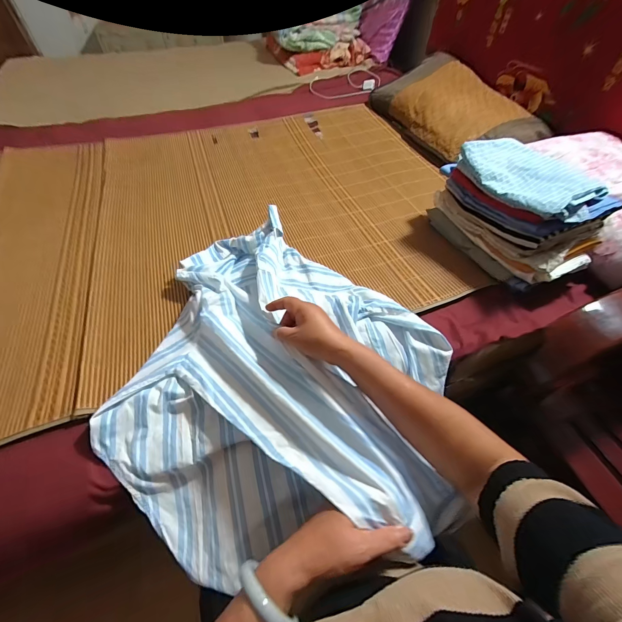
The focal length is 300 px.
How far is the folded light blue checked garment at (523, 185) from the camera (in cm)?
59.2
